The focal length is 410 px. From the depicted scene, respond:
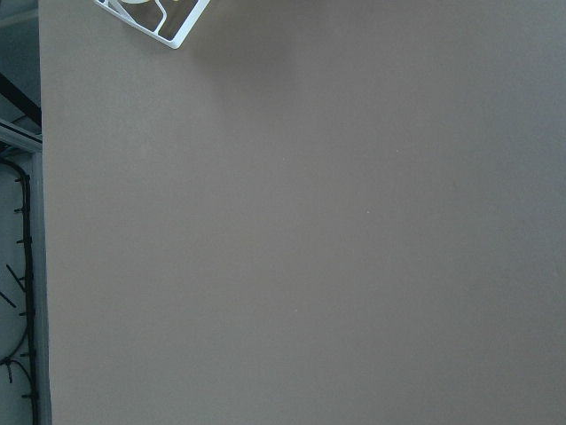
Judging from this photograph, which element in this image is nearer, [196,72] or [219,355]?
[219,355]

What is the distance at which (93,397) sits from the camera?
41.3 cm

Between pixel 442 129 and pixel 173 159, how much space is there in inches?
10.71

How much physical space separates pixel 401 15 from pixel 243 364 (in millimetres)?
378

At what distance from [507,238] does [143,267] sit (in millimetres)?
349

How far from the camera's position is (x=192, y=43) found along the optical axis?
45.7 centimetres

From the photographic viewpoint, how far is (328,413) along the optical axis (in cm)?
37.0

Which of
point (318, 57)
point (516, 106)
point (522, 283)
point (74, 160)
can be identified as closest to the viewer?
point (522, 283)

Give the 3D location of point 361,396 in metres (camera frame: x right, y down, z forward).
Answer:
(0.070, 0.164, 0.367)

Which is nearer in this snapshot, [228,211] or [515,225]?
[515,225]

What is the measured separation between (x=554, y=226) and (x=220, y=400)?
341 mm

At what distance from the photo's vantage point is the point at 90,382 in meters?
0.416

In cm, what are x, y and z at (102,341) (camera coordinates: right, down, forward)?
(-18.4, 13.1, 42.0)

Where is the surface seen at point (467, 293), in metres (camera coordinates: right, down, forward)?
(0.163, 0.071, 0.364)

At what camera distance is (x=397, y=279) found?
1.237 ft

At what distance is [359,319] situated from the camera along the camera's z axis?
378mm

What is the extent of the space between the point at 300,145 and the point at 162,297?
206mm

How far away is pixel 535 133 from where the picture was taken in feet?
1.230

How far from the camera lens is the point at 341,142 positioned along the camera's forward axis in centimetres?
40.7

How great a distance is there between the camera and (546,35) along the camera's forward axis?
15.24 inches

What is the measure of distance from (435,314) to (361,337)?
6.8 cm

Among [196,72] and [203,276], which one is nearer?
[203,276]

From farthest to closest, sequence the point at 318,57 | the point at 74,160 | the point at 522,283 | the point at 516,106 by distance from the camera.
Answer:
the point at 74,160
the point at 318,57
the point at 516,106
the point at 522,283
